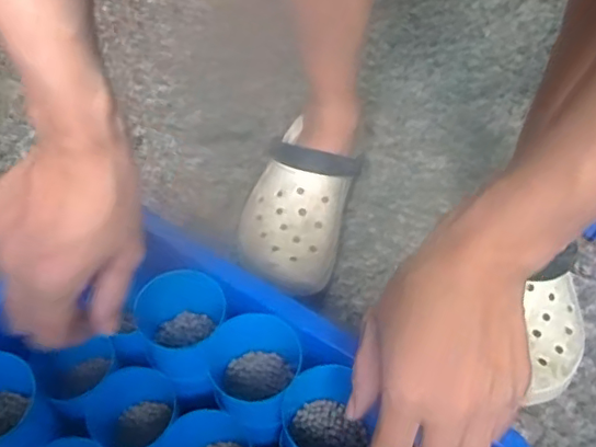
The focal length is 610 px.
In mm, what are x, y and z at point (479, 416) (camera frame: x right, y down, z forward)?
(86, 92, 290)

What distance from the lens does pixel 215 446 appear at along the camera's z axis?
0.458 metres

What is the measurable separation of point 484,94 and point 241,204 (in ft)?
1.153

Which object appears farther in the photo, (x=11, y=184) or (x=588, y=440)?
(x=588, y=440)

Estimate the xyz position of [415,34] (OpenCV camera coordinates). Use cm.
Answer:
(16.3, -26.2, 86.8)

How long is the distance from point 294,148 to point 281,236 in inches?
4.01

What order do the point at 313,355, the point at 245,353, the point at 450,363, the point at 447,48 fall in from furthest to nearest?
the point at 447,48
the point at 245,353
the point at 313,355
the point at 450,363

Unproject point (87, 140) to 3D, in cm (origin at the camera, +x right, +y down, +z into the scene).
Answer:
(-10.4, -4.1, 30.0)

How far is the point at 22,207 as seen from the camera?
313 mm

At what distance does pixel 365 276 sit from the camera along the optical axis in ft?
2.030

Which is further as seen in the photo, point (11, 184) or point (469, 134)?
point (469, 134)

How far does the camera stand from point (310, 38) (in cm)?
51.9

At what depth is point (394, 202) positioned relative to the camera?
68.2cm

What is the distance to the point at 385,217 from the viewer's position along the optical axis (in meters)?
0.670

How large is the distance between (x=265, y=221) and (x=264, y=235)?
1.4cm

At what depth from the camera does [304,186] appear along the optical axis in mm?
611

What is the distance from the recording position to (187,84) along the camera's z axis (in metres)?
0.805

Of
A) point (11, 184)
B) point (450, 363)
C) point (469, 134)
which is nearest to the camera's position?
point (450, 363)

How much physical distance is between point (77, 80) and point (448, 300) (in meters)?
0.205

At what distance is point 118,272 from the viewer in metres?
0.340

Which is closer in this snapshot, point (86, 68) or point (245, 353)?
point (86, 68)

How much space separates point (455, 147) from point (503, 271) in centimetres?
46.5

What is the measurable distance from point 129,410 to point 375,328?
0.837ft
